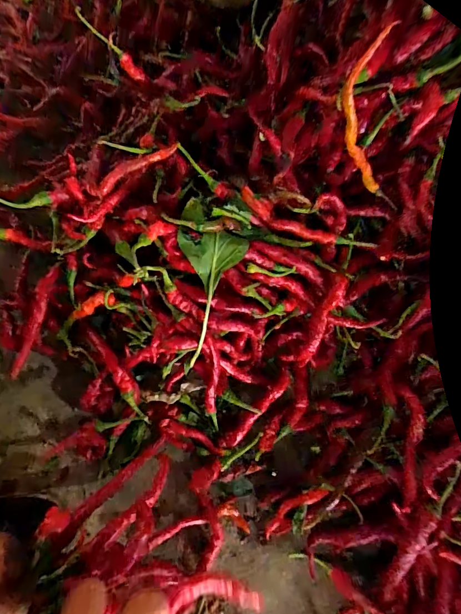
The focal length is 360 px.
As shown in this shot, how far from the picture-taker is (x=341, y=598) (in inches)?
12.50

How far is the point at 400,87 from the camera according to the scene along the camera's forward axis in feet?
0.98

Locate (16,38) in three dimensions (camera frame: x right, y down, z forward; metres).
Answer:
(-0.290, -0.363, 0.485)

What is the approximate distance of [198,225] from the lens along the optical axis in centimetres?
30.1

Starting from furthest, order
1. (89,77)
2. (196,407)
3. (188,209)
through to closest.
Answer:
(89,77) → (196,407) → (188,209)

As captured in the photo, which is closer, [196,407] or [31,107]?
[196,407]

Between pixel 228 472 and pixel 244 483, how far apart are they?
1.8 cm

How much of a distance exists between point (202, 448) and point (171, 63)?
43.0 centimetres

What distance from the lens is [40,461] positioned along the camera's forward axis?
34.7 cm

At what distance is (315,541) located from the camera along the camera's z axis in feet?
1.08

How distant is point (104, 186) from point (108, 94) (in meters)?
0.19

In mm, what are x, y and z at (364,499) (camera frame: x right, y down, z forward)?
(127, 183, 339)

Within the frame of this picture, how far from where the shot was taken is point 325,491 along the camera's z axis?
336 mm

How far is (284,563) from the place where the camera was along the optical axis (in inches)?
12.98

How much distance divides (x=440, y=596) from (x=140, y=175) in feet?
1.45

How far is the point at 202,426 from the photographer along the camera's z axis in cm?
35.8

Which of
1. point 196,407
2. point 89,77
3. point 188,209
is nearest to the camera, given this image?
point 188,209

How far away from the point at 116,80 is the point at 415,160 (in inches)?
13.20

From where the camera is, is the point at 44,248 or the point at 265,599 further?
the point at 44,248

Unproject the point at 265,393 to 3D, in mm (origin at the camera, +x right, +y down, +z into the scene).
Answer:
(35, 86, 355)

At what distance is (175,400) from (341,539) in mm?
199

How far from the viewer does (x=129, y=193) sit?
33.5cm

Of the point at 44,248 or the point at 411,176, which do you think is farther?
the point at 44,248
